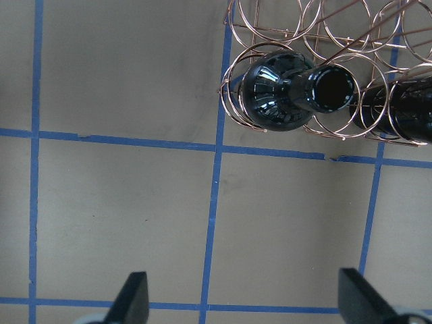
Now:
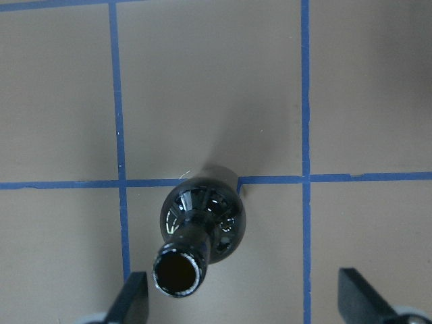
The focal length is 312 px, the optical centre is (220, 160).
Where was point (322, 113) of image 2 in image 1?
[53, 72]
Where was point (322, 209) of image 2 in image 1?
[50, 165]
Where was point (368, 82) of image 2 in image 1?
[97, 48]
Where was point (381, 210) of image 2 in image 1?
[104, 170]
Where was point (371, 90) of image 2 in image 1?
[100, 57]
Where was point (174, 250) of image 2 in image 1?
moved
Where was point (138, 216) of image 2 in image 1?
out of view
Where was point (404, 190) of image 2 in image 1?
[126, 154]
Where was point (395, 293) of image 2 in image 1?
[115, 246]
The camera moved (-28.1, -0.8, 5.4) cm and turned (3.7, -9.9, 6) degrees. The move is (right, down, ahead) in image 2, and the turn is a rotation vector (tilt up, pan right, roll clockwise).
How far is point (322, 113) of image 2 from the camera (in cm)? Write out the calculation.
In image 1: (53, 72)
Lens distortion: small
Without the rotation = (53, 72) rotated by (-3.7, 9.9, -6) degrees = (112, 113)
Parallax in x = 112 − 322 = -210 px
Pixels from centre = 112 − 220 = -108 px
Depth = (focal length × move right − pixels from centre × move ahead) / parallax = (312 × (-28.1) − (-108) × 5.4) / (-210) = (-8767.2 − (-583.2)) / (-210) = -8184 / (-210) = 39.0 cm
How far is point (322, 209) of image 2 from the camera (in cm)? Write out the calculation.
In image 1: (50, 165)
Lens distortion: small
Without the rotation = (50, 165) rotated by (-3.7, 9.9, -6) degrees = (116, 198)
Parallax in x = 116 − 322 = -206 px
Pixels from centre = 116 − 220 = -104 px
Depth = (focal length × move right − pixels from centre × move ahead) / parallax = (312 × (-28.1) − (-104) × 5.4) / (-206) = (-8767.2 − (-561.6)) / (-206) = -8205.6 / (-206) = 39.8 cm
